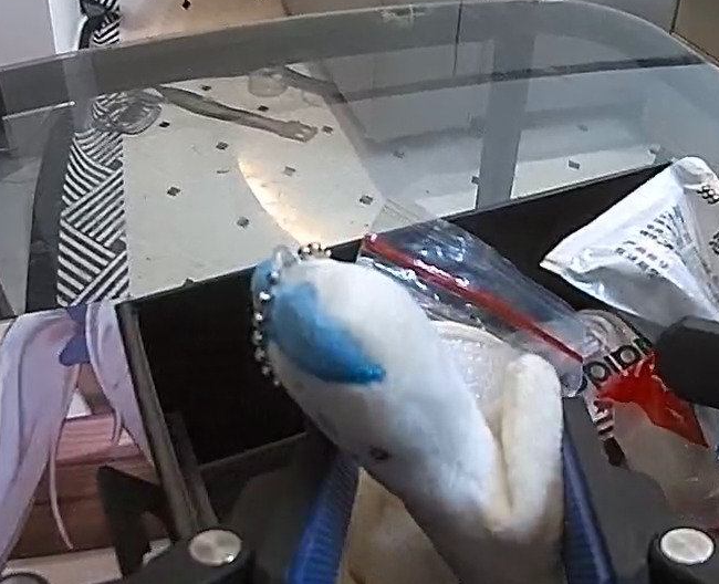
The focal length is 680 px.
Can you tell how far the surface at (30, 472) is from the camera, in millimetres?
204 mm
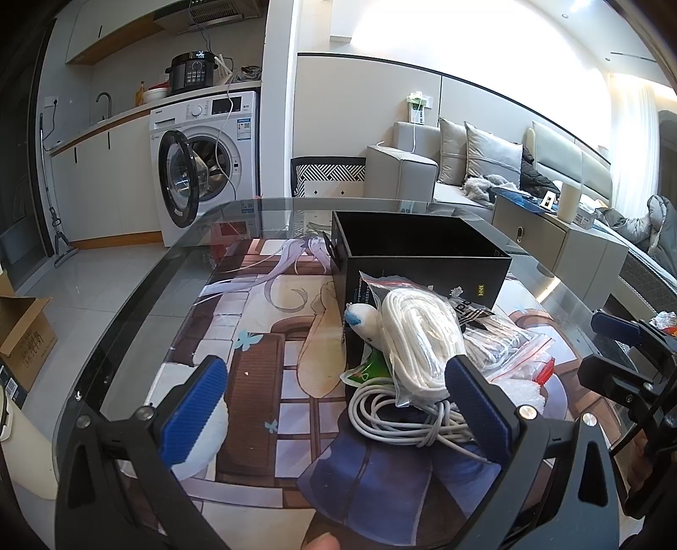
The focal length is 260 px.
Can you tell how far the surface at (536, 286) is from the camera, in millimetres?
327 mm
